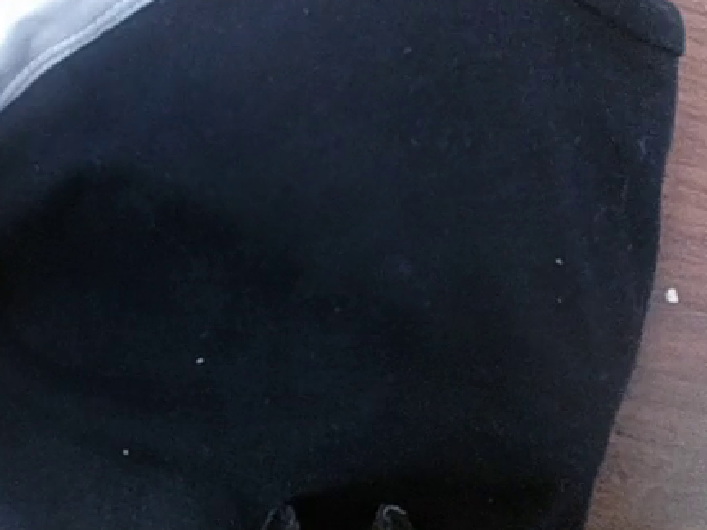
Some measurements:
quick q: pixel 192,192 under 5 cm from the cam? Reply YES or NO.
NO
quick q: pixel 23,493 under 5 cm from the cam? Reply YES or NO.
NO
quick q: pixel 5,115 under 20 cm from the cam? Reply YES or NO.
YES
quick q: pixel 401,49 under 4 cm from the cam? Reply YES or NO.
NO
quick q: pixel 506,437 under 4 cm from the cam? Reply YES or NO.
NO
